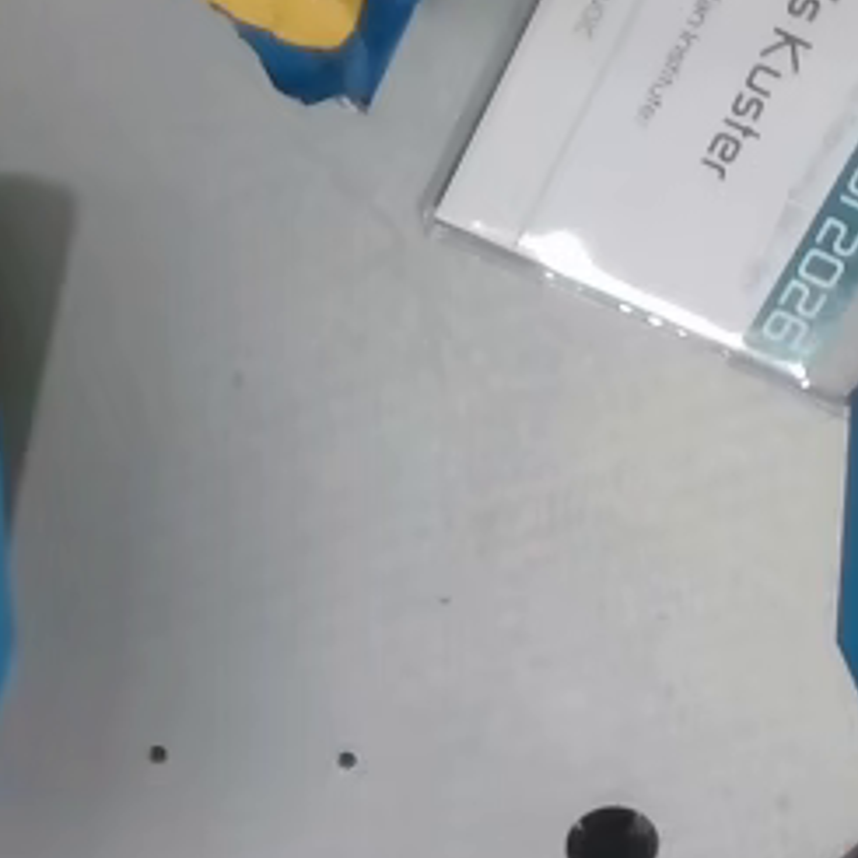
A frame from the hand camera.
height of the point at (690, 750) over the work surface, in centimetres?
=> Its height is 0.0 cm.
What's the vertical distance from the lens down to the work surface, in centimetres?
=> It's 33.9 cm up.
